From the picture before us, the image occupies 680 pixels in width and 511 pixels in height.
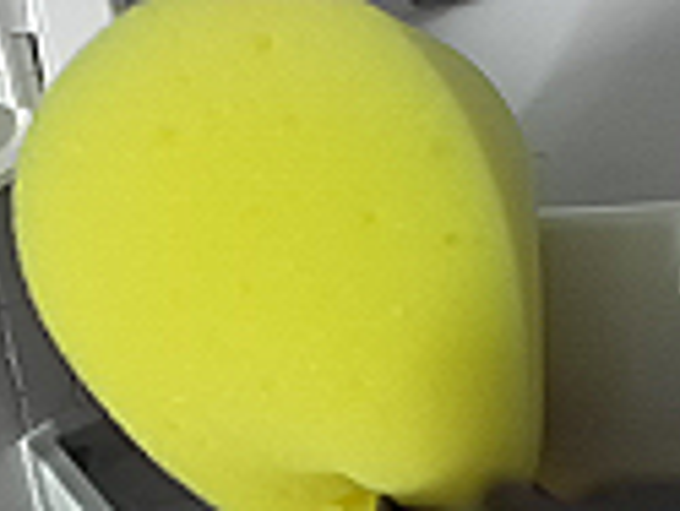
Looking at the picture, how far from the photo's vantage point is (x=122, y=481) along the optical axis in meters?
0.782

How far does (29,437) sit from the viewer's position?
2.302 feet

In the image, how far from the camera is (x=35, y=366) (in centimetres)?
66.0

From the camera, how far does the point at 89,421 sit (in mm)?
746

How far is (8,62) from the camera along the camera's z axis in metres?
0.261
